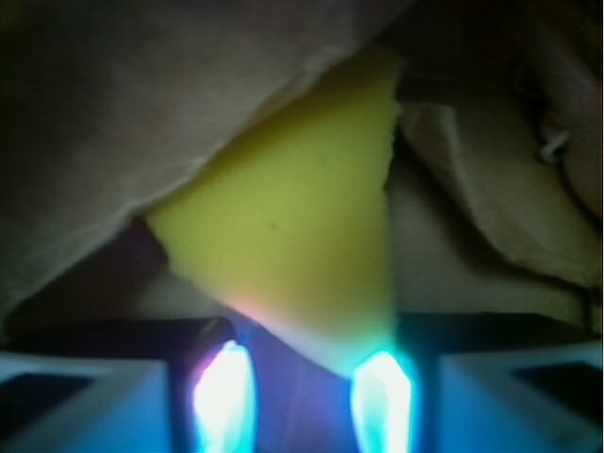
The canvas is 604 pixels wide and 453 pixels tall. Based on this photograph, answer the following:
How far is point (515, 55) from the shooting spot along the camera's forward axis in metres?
0.07

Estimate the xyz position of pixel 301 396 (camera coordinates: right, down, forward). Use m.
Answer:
(0.003, 0.035, 0.065)

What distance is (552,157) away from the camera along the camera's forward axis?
6.7 centimetres

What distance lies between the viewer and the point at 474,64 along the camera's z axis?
7.6cm

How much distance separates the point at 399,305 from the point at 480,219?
0.03 metres

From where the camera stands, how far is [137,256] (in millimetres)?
75

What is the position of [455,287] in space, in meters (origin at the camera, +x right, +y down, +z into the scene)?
(0.038, 0.013, 0.069)

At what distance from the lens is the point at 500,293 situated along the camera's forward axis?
67 mm

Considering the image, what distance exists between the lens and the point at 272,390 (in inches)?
2.60

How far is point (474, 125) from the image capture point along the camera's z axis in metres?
0.07

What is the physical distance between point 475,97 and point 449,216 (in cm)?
3.2

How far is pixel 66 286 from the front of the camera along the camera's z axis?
76 mm

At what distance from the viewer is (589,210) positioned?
6.6 cm

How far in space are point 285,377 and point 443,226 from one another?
0.163ft

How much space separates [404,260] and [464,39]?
0.193ft

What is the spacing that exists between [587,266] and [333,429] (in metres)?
0.07

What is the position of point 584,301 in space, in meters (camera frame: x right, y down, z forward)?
(0.068, 0.016, 0.064)

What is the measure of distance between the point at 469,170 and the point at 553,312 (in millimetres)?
37
